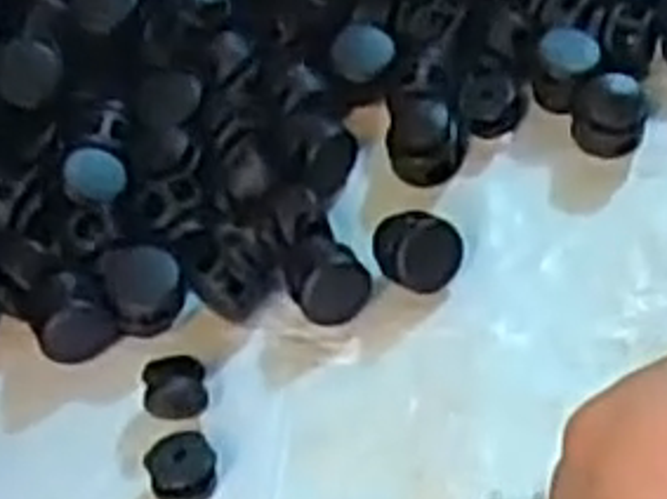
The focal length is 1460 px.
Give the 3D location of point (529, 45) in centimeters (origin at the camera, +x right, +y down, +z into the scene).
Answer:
(4.6, -4.8, 34.2)

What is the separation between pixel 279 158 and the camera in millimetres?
328

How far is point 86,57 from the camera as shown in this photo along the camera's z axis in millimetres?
352

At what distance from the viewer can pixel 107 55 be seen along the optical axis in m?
0.351

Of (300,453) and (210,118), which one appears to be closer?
(300,453)

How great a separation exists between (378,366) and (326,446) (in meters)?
0.021

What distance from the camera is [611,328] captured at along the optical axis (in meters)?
0.309

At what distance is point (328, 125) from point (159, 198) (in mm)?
42

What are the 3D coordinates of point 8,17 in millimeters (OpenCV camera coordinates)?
(-79, -56, 359)

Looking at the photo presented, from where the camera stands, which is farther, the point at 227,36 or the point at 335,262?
the point at 227,36

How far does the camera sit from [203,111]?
0.344m

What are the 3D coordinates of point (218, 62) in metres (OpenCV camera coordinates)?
(-0.027, -0.044, 0.347)

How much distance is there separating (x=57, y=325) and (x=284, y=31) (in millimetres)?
92

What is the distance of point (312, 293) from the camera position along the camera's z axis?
1.017ft

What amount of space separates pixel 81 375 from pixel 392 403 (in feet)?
0.226

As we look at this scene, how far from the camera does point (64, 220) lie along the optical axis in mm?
330

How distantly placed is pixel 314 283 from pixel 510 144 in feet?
0.210

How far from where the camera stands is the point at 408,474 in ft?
0.953

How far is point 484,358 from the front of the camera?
307mm

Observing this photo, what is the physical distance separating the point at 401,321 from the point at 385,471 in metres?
0.037
